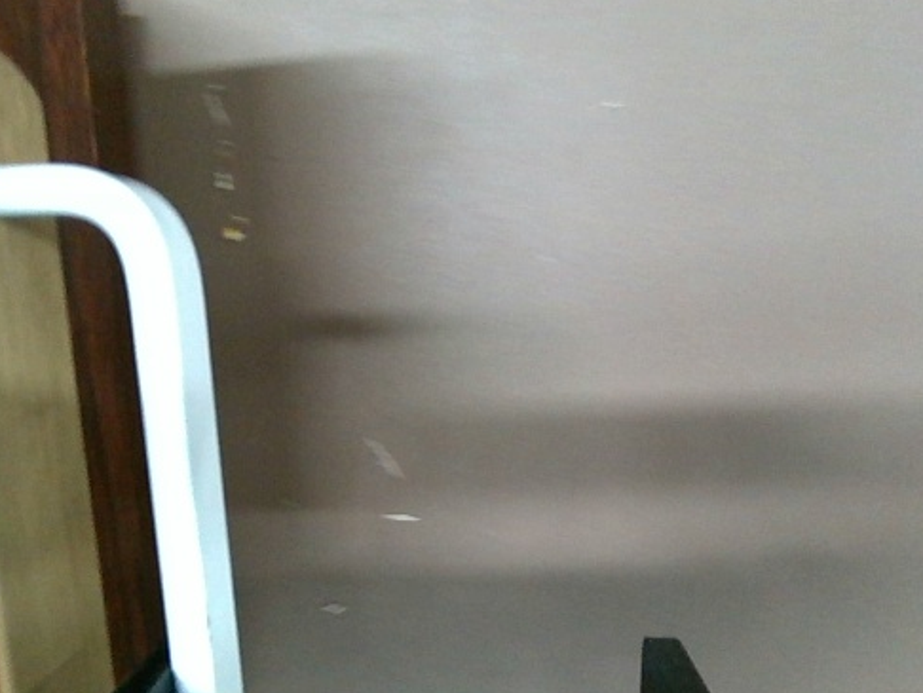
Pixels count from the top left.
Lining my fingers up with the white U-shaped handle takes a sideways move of 4.3 centimeters to the left.
